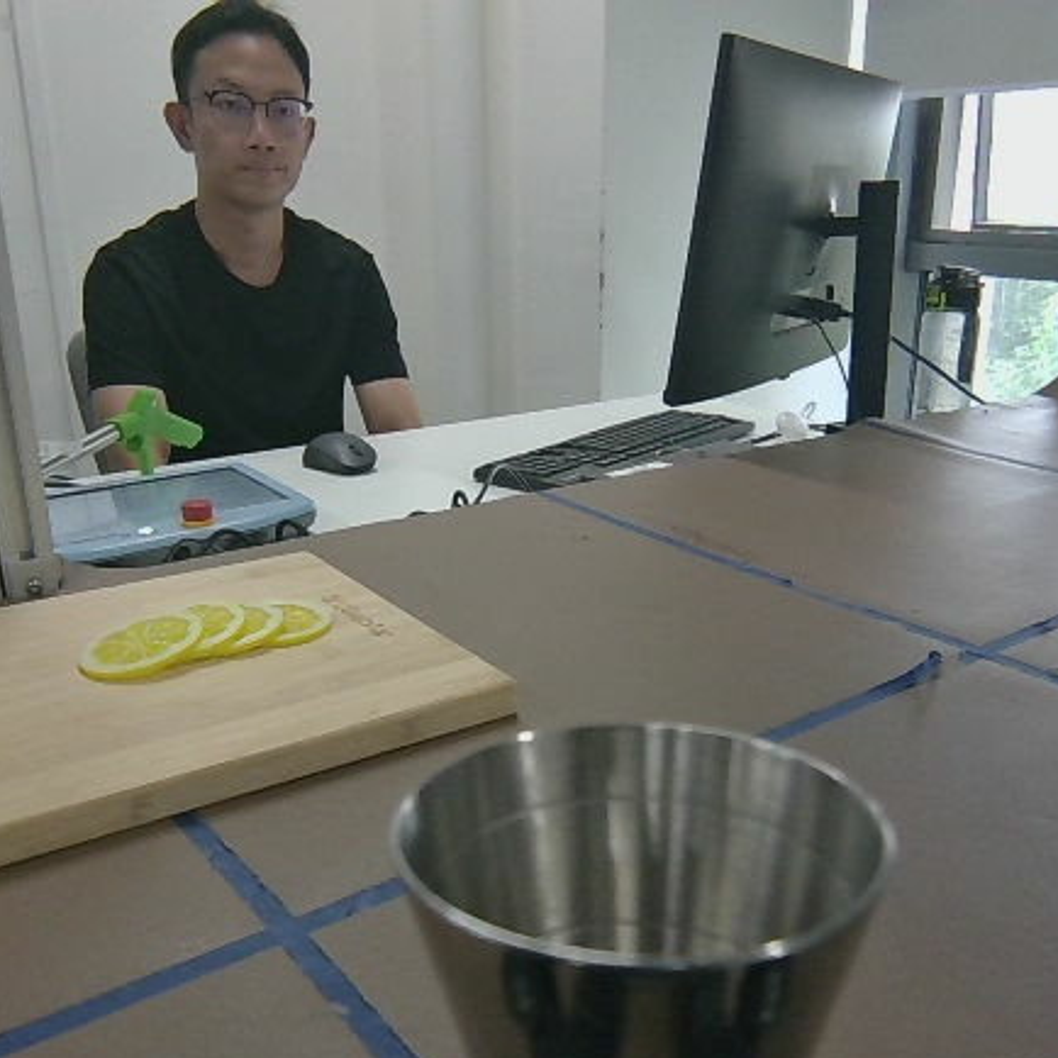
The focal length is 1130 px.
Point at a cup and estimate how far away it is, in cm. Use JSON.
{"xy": [647, 895], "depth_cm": 13.3}
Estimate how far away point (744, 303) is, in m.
1.105
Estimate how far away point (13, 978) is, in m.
0.355
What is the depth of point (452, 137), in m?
2.668
